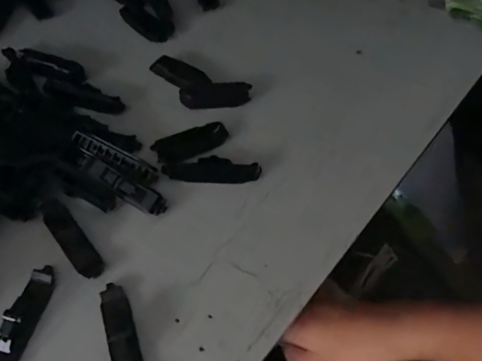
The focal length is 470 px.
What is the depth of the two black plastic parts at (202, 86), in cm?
45.0
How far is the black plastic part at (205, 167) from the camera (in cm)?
39.7
